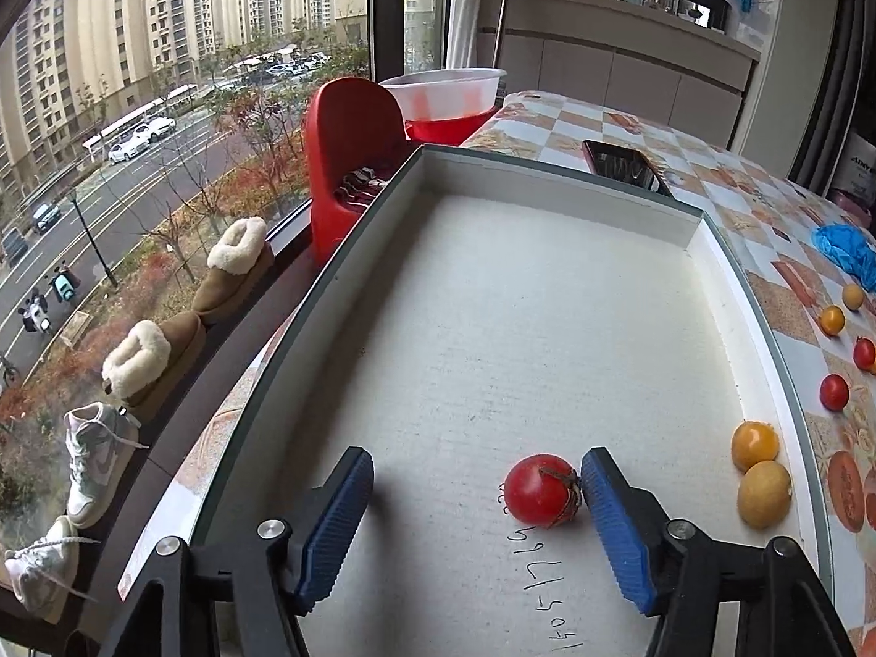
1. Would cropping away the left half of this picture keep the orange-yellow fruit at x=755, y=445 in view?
yes
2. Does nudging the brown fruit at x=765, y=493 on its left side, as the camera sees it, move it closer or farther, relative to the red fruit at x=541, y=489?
farther
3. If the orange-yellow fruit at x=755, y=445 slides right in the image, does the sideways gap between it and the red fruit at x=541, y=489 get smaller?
no
